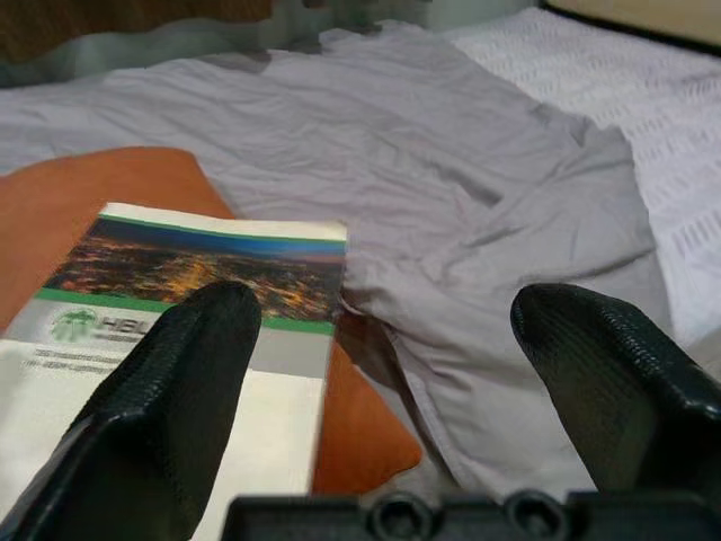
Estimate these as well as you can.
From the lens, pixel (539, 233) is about 46.1 cm away.
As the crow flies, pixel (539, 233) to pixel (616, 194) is 11.9 cm.
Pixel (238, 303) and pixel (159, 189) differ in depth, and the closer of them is pixel (238, 303).
